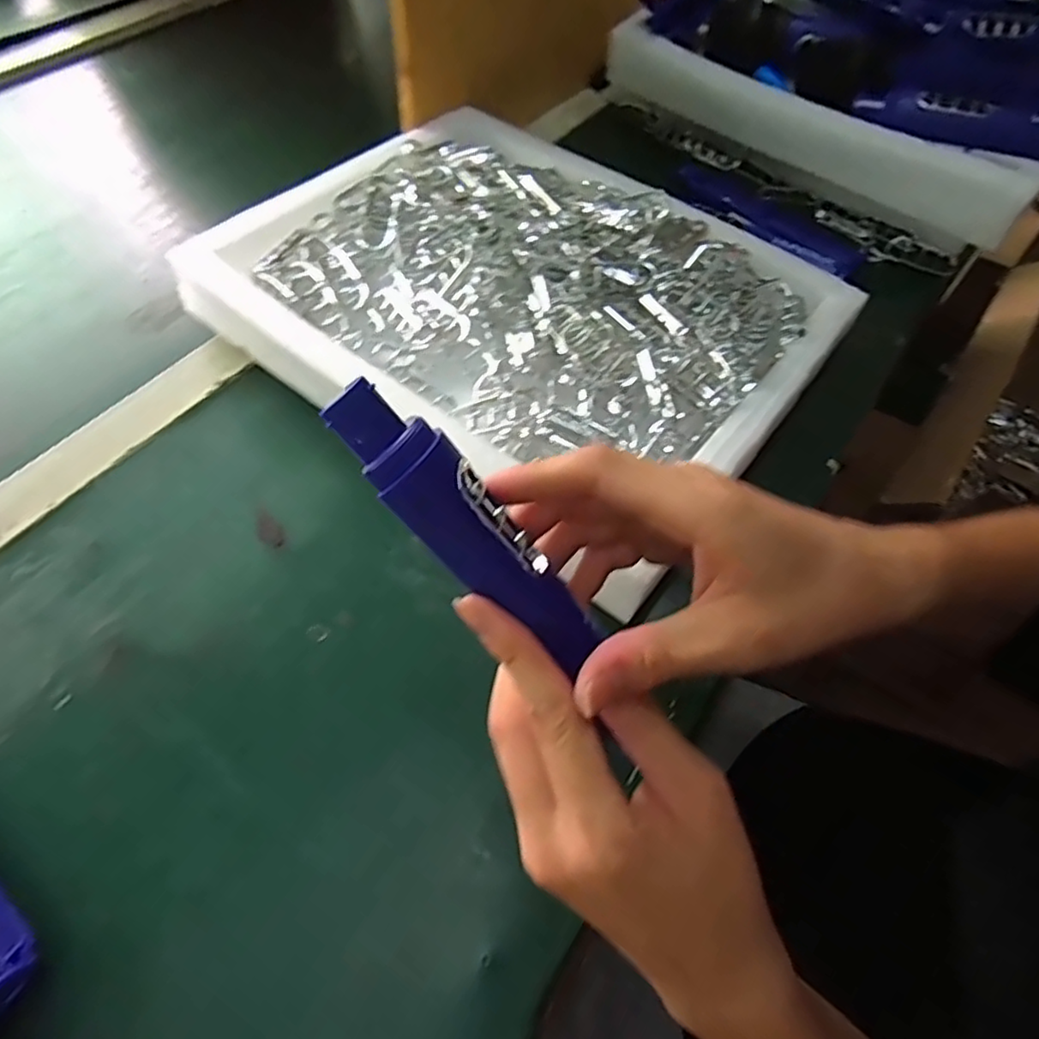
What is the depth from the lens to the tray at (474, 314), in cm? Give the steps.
Opposite edges: (222, 221), (757, 455)
Physical span parallel to the image plane ≈ 37.6 cm
Apparent span = √((757 - 222)² + (455 - 221)²) = 584 px
Focal length ≈ 650 px
Depth = focal length × physical span / apparent span = 650 × 37.6 / 584 = 41.8 cm
